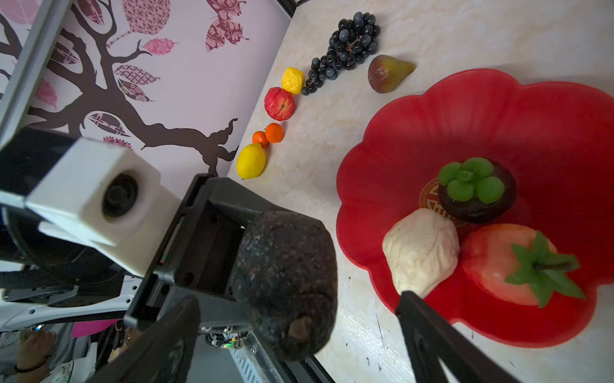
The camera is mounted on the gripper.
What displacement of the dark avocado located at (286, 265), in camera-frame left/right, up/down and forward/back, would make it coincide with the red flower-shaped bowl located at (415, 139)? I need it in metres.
right 0.163 metres, then up 0.088 metres, then forward 0.202 metres
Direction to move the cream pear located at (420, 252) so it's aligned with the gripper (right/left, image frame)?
left
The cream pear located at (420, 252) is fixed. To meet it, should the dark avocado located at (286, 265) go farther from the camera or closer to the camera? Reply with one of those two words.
farther
